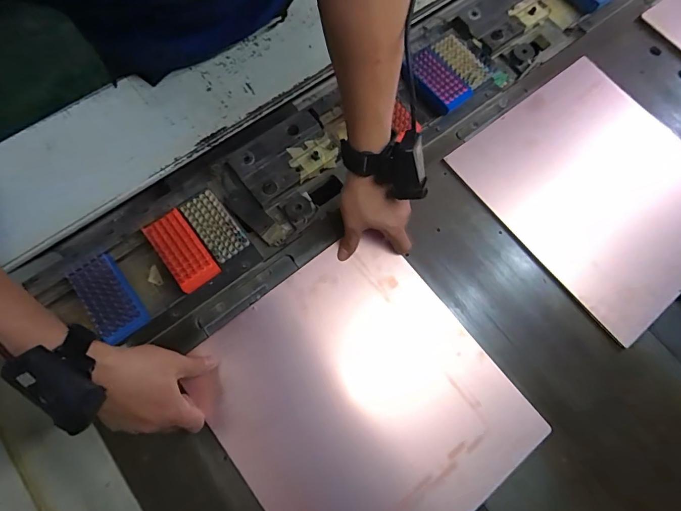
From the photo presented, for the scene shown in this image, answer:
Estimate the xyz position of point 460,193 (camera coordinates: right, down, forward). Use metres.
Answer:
(0.180, -0.093, 0.584)

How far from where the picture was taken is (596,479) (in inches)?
18.54

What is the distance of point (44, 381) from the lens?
0.306m

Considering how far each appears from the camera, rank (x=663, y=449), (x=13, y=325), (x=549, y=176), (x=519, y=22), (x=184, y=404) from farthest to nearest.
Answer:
(x=519, y=22)
(x=549, y=176)
(x=663, y=449)
(x=184, y=404)
(x=13, y=325)

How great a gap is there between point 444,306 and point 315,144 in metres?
0.307

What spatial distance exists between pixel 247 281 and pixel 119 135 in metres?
0.269

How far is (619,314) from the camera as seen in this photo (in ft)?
1.704

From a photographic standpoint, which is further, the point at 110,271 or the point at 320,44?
the point at 320,44

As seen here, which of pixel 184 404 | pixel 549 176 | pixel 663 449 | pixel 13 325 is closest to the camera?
pixel 13 325

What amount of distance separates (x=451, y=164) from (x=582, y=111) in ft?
0.820

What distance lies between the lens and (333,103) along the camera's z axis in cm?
62.2

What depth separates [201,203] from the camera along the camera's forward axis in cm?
55.0

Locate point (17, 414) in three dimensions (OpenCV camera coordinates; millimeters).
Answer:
(-372, 183, 447)

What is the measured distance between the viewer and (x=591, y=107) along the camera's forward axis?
0.632m

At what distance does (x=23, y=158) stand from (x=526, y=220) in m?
0.699

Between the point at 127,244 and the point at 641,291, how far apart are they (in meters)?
0.721

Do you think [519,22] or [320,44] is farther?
[519,22]

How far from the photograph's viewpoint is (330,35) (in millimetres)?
372

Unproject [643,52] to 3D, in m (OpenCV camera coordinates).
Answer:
(0.545, -0.366, 0.699)

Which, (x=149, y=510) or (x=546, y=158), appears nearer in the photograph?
(x=149, y=510)

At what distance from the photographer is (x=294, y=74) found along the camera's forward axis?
0.576 m

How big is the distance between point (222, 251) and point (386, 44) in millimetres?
330

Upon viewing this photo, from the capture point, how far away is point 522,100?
636 millimetres
